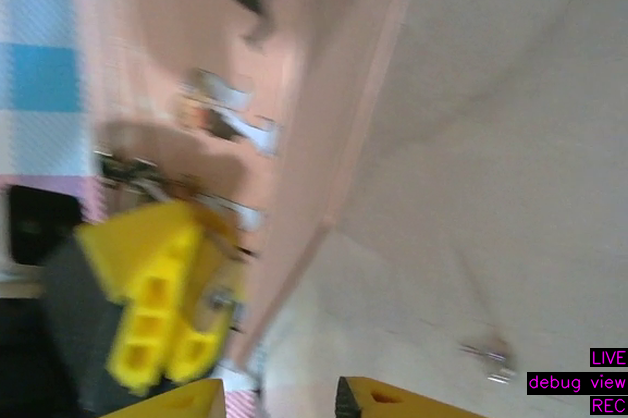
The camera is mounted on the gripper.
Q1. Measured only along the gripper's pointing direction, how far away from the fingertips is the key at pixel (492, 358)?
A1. 8 cm

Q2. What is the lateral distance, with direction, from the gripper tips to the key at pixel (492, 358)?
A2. 10 cm right

